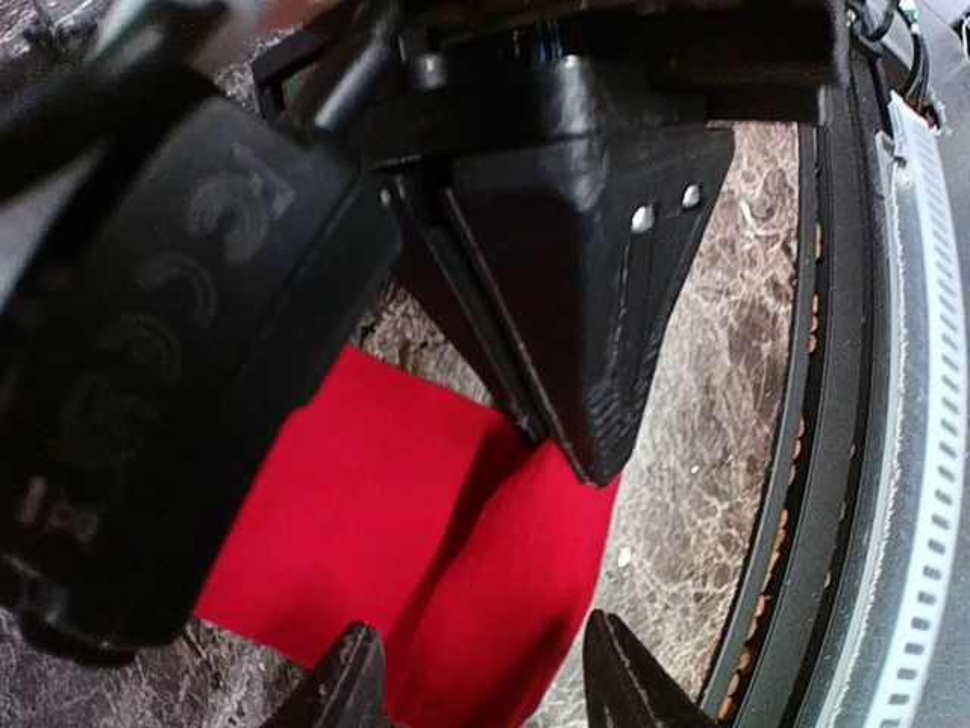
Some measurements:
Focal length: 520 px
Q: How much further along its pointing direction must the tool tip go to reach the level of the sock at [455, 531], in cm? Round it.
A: It's 3 cm.
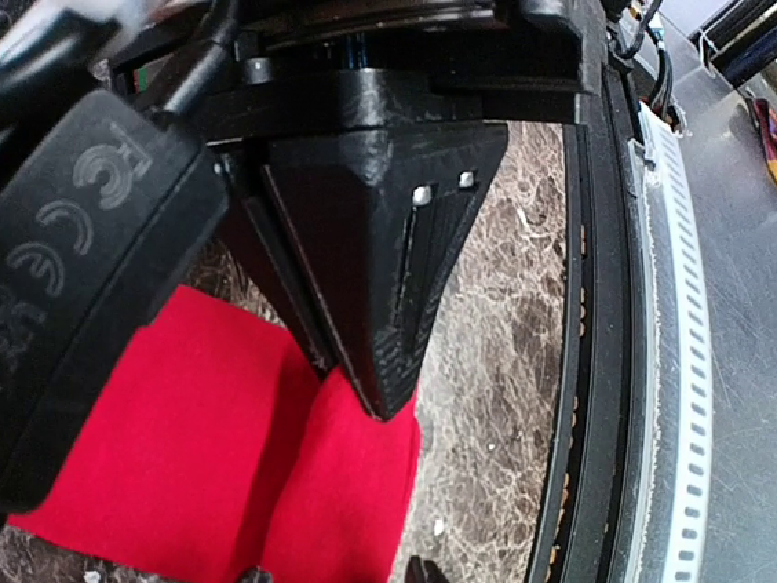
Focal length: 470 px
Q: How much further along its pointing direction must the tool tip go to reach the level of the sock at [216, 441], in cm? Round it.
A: It's 4 cm.
